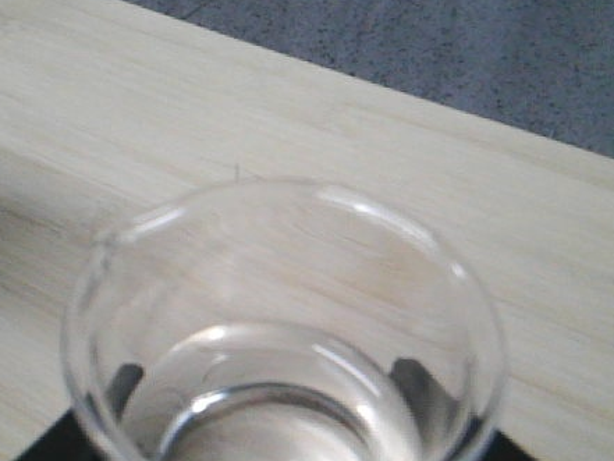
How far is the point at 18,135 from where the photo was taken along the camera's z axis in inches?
7.83

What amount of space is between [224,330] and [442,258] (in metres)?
0.064

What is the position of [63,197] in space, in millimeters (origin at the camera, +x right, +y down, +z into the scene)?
(-65, -9, 180)

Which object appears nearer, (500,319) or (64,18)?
(500,319)

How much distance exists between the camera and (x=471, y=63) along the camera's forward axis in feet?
0.973

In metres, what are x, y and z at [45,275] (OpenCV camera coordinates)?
(-0.061, 0.010, 0.157)

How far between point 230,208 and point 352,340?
4.3 centimetres

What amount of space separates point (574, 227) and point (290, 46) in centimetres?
15.4

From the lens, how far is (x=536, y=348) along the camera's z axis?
155mm

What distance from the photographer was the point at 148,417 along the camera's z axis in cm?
11.6

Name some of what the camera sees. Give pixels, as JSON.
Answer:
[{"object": "beaker", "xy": [281, 382]}]

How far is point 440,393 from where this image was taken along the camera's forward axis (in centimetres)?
10.4

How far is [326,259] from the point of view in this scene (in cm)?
16.9

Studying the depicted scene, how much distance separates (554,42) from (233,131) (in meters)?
0.182

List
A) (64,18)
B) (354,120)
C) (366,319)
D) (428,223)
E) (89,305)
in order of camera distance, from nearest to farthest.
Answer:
(89,305)
(366,319)
(428,223)
(354,120)
(64,18)

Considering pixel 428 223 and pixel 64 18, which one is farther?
pixel 64 18

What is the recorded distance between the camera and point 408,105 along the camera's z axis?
0.229m

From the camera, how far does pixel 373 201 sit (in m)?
0.186
